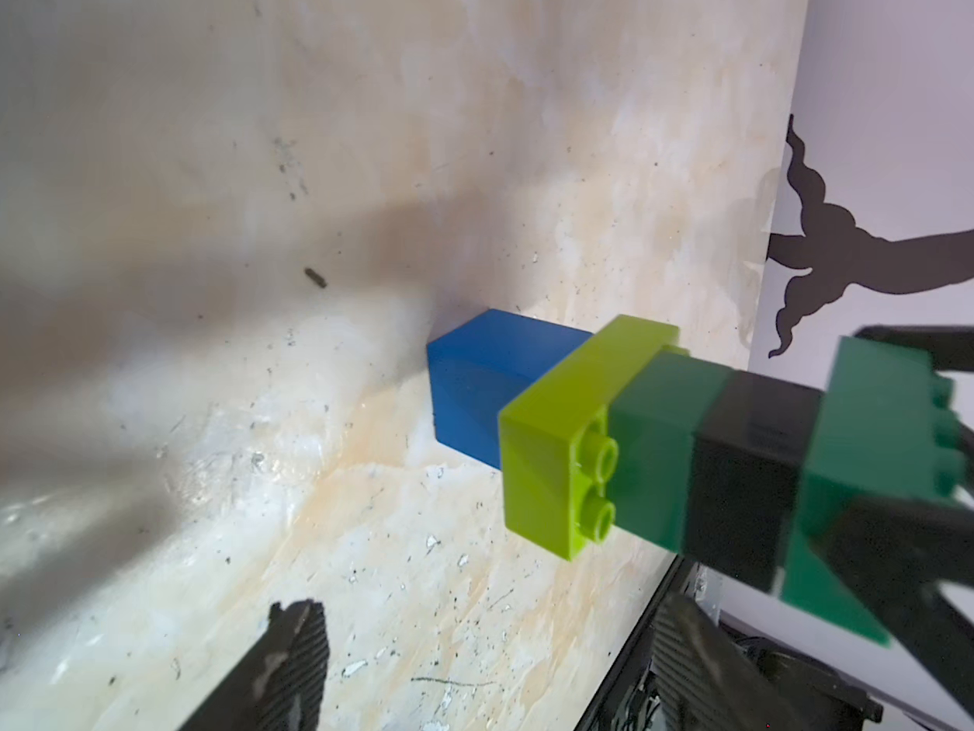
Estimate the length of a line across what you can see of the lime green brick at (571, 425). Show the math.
True size ≈ 5.9 cm
Edge pixels: (531, 540), (607, 325)
Size in pixels = √((607 − 531)² + (540 − 325)²) = 228 px
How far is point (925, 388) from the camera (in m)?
0.12
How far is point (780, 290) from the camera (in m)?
0.61
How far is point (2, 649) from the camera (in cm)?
8.3
